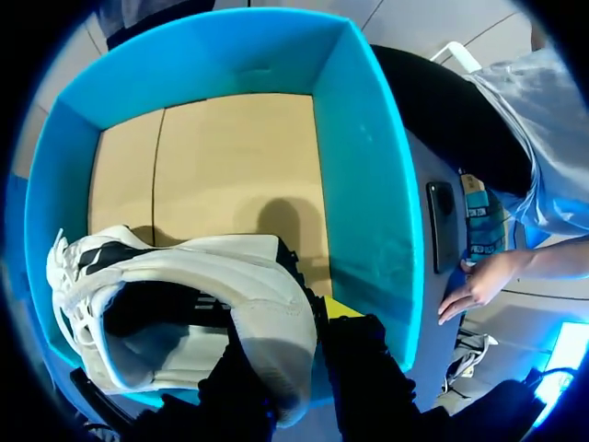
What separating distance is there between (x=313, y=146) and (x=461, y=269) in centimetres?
36.8

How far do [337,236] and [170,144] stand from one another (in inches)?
9.13

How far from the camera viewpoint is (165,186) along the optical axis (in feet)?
0.594

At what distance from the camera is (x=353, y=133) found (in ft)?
0.473

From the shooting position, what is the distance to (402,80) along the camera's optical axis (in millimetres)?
214

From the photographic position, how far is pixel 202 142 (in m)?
0.193

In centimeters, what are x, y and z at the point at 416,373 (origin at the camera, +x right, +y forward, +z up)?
(22.6, 26.7, -30.5)

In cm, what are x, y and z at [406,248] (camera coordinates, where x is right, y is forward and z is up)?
(5.7, 10.2, -1.3)

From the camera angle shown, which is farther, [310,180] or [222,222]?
[310,180]

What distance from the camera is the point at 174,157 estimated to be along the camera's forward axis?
7.24 inches

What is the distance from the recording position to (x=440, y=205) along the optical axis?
10.78 inches

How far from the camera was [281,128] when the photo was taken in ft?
0.711

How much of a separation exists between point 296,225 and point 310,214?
2.0 cm

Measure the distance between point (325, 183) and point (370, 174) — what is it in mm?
89

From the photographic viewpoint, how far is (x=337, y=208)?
19.3 centimetres

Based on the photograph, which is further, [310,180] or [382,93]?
[310,180]

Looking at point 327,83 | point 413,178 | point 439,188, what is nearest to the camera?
point 413,178
